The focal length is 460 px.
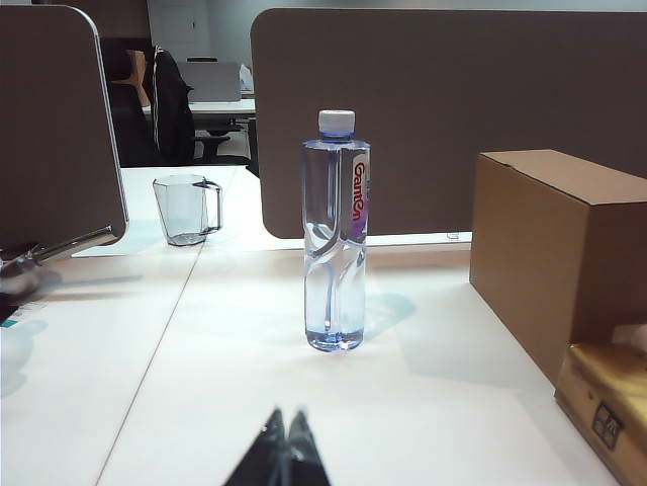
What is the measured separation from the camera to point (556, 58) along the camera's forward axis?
659mm

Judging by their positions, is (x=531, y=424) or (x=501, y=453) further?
(x=531, y=424)

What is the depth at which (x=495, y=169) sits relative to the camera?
50.9cm

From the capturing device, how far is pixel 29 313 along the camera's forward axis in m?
0.544

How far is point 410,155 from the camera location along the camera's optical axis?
0.693 meters

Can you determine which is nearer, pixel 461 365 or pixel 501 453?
pixel 501 453

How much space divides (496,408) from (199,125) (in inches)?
137.84

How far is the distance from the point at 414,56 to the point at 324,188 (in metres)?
0.336

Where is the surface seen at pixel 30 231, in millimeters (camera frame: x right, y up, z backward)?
(-437, 19, -669)

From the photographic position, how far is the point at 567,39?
2.135 ft

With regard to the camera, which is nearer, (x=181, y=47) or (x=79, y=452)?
(x=79, y=452)

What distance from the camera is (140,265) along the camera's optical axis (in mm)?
678

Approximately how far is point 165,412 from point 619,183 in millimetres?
429

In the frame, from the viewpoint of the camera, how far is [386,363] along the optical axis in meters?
0.447

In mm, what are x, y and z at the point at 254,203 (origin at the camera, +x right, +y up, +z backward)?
(-171, 90, -1005)

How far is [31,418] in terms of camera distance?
377 mm

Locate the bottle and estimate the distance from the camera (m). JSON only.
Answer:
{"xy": [336, 232], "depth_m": 0.423}

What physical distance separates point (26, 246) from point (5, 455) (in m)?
0.341
